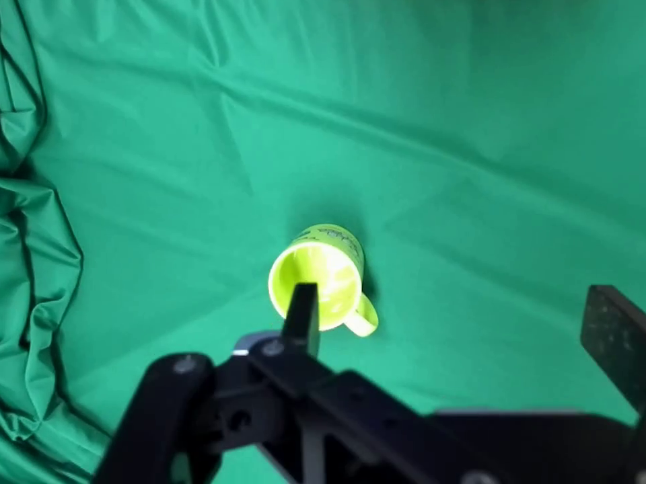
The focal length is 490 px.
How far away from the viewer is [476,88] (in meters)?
0.482

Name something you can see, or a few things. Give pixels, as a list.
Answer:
- cup (332, 259)

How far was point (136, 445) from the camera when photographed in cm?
8.7

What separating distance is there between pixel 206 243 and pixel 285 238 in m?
0.088

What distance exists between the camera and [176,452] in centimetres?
8.6

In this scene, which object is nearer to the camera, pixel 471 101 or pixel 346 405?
pixel 346 405

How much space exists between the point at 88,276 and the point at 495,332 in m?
0.465

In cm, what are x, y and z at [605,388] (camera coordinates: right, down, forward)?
(32.0, 16.6, 53.6)

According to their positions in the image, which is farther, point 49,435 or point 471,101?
point 49,435

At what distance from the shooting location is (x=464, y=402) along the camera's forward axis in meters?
0.566

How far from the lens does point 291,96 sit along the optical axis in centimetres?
50.8

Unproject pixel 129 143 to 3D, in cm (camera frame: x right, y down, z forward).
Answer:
(-20.3, -10.4, 54.1)

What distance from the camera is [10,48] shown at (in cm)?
52.8

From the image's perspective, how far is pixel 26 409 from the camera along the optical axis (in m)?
0.619

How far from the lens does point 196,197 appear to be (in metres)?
0.546

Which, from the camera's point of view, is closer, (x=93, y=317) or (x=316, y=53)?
(x=316, y=53)

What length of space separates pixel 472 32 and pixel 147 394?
0.473m

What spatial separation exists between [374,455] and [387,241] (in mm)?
459
